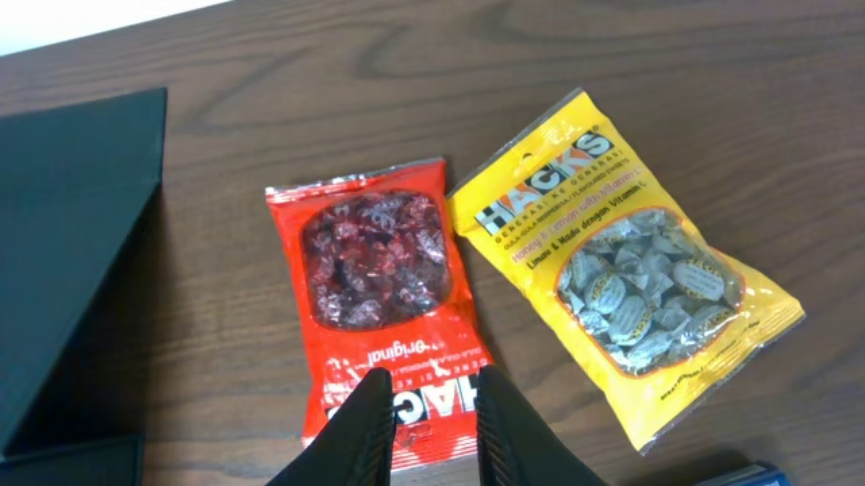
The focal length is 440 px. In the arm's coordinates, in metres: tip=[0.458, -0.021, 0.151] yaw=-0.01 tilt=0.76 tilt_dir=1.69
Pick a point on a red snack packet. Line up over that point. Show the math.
Red snack packet: at (385, 305)
Spot straight below the gripper: (461, 393)
Gap right in the image ≈ -0.040 m
Gap up in the image ≈ 0.045 m
Image right, in the arm's axes = (cos(yaw), sin(yaw)) = (cos(-0.01), sin(-0.01)) = (1.000, -0.010)
Image up, in the arm's axes = (-sin(yaw), cos(yaw)) = (0.010, 1.000)
Move = gap right × image right + gap up × image up = -0.040 × (1.000, -0.010) + 0.045 × (0.010, 1.000) = (-0.040, 0.045) m
Target = tip + move = (0.458, -0.021) + (-0.040, 0.045) = (0.418, 0.024) m
Length of the move = √((-0.040)² + 0.045²) = 0.060 m
Already lined up (within 0.02 m)? 0.060 ≥ 0.02, so no
